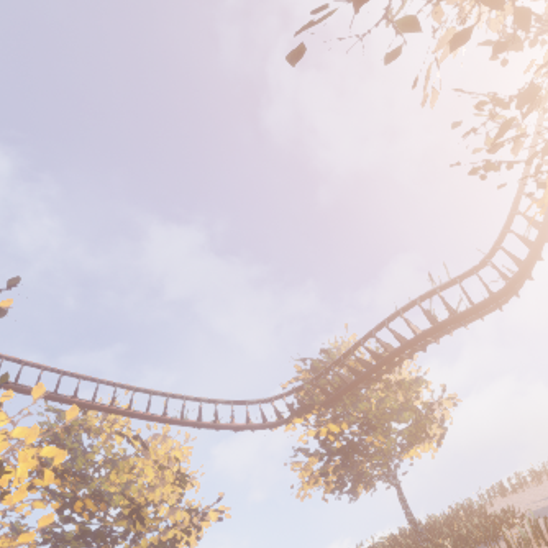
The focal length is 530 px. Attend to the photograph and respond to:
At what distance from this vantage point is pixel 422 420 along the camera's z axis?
24.8 metres

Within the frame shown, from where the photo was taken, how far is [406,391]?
85.1 ft

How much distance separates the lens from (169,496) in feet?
93.4

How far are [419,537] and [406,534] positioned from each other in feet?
26.6

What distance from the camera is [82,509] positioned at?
24497 millimetres

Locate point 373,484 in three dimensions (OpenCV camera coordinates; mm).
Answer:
(6000, 12443, 29440)

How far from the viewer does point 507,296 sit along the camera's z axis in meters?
20.1

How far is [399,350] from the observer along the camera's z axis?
21.6 m

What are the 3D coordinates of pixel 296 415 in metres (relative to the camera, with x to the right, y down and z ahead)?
(1.41, 7.63, 27.57)

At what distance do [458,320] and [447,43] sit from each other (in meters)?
13.9

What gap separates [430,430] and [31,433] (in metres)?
16.9

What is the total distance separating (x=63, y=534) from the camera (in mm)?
24615

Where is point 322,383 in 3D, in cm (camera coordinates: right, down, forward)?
(294, 620, 2891)

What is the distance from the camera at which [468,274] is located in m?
19.6

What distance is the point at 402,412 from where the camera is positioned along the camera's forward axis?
2379 centimetres

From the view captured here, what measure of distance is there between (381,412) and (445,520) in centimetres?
809
